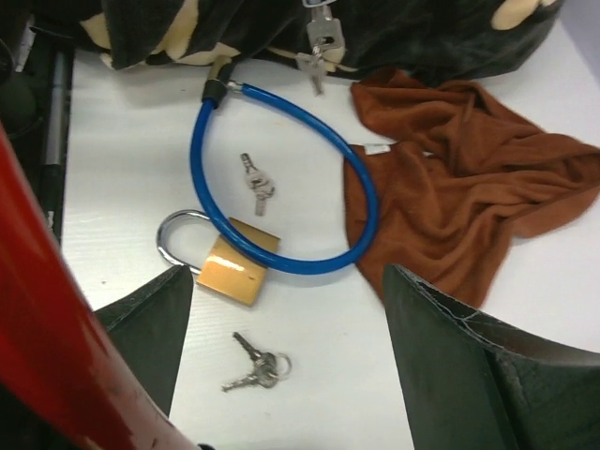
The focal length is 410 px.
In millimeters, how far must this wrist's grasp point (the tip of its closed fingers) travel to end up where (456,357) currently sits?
76

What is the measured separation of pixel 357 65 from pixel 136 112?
0.248m

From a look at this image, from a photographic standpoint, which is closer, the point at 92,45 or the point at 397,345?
the point at 397,345

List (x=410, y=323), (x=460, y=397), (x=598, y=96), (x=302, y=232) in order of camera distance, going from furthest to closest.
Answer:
(x=598, y=96)
(x=302, y=232)
(x=410, y=323)
(x=460, y=397)

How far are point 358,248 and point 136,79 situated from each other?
0.944 ft

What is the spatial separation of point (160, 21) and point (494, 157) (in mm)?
368

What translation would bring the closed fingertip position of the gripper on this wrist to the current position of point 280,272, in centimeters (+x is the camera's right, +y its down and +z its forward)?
(-1.2, 2.5, 21.0)

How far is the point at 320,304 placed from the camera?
0.356m

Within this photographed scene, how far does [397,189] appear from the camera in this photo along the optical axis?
40.1cm

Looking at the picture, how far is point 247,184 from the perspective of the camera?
39.1 cm

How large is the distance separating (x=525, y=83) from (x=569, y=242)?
0.785 ft

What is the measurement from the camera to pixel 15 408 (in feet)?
0.176

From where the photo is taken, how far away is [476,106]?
19.44 inches

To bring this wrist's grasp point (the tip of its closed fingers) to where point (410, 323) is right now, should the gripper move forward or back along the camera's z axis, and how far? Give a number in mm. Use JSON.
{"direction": "back", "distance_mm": 33}

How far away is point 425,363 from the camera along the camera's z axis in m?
0.104

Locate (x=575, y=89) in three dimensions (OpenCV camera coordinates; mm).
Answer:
(391, -193, 580)

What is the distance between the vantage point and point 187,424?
0.292 m

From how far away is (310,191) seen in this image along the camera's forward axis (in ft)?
1.328

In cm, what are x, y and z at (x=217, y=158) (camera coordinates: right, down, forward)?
(-8.2, -6.5, 39.7)

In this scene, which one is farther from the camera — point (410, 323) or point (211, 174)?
point (211, 174)

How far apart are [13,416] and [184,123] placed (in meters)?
0.383

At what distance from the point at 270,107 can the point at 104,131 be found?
0.170m

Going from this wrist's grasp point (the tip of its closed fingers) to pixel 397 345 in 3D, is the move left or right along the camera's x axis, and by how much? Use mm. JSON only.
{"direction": "right", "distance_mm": 36}

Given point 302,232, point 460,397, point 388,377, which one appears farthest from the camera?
point 302,232

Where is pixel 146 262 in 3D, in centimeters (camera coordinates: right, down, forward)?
(-12.9, 3.1, 33.8)

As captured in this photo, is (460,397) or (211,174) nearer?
(460,397)

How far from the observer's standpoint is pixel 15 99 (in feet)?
1.057
